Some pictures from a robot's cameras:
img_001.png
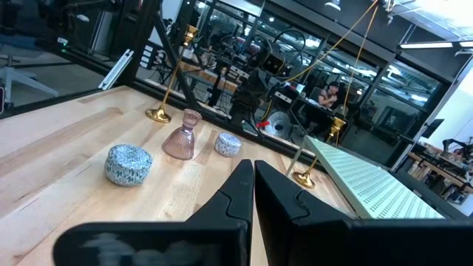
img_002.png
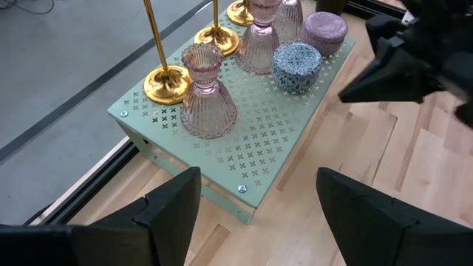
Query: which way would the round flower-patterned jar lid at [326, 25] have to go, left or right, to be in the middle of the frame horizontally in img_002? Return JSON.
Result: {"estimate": "left"}
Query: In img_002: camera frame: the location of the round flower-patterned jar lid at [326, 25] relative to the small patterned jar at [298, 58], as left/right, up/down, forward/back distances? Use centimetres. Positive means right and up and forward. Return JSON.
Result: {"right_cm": 4.8, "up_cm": 5.7, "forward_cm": 3.4}
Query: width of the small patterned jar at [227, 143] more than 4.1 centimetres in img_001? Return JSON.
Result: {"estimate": true}
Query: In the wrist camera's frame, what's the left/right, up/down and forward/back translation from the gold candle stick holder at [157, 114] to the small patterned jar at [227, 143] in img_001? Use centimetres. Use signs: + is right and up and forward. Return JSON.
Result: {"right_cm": 18.3, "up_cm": -7.4, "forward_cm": -4.6}
